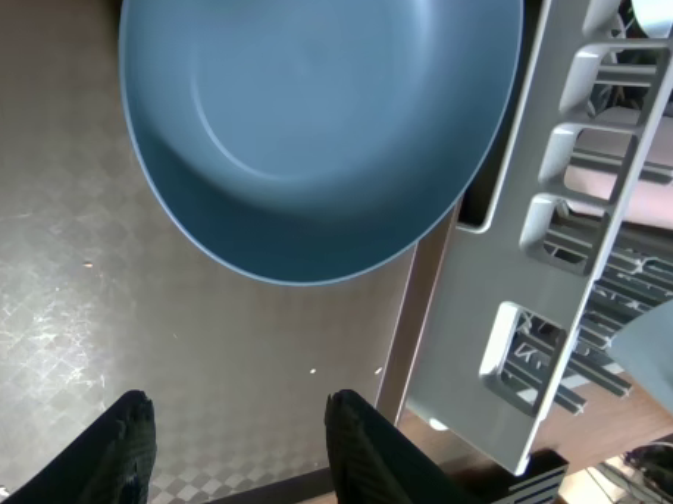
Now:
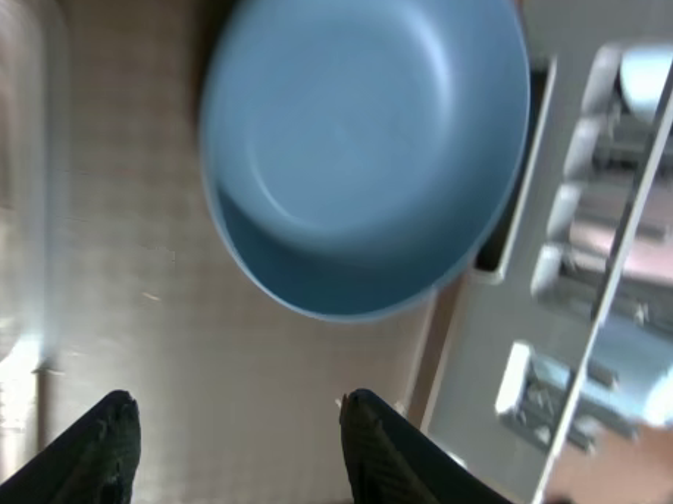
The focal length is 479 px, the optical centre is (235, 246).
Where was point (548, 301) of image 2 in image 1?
[539, 253]
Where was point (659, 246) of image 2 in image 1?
[665, 187]
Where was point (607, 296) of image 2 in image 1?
[605, 245]
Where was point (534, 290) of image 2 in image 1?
[523, 242]
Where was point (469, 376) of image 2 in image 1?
[452, 337]
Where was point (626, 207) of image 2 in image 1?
[629, 150]
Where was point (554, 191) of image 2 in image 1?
[548, 133]
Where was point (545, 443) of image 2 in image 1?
[532, 405]
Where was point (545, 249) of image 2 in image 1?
[537, 198]
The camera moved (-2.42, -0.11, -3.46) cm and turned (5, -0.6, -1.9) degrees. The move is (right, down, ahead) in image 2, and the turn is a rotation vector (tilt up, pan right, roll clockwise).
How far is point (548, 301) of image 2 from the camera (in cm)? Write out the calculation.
Same point in image 1: (539, 253)
Lens distortion: small
Without the rotation = (539, 253) rotated by (-5, 0.6, 1.9) degrees = (547, 305)
Parallax in y = 305 - 301 = 4 px, too small to triangulate
Estimated depth ≈ 31.4 cm
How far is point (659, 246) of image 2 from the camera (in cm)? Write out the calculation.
Same point in image 1: (665, 187)
Lens distortion: too large to triangulate
Estimated depth ≈ 31.2 cm
